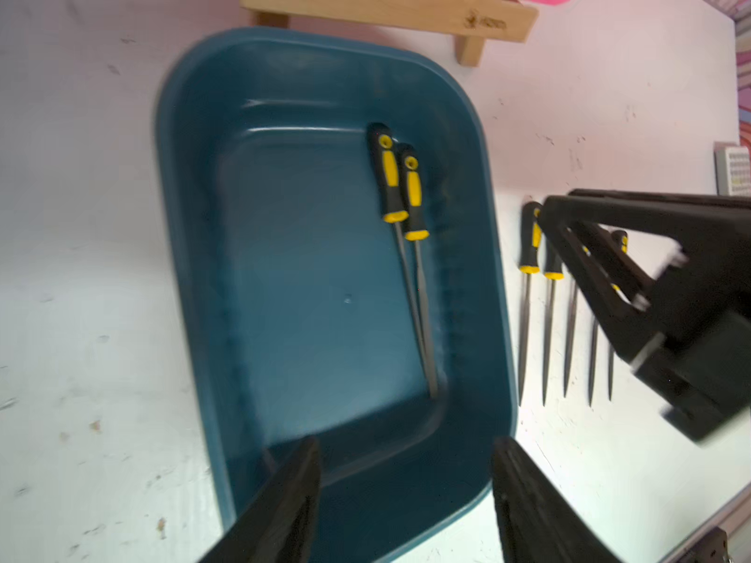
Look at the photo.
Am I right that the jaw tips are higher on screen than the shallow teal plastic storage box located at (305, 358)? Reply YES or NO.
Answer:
NO.
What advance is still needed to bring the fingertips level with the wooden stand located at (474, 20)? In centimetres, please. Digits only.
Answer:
18.8
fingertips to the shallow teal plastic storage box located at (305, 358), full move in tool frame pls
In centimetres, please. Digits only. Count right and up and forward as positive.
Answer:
(-6.4, -4.7, 9.6)
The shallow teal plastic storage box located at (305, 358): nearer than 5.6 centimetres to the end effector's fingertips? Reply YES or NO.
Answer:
NO.
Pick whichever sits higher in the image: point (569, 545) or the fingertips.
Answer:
The fingertips.
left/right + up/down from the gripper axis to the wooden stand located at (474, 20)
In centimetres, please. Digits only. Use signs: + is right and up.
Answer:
(4.5, 13.5)
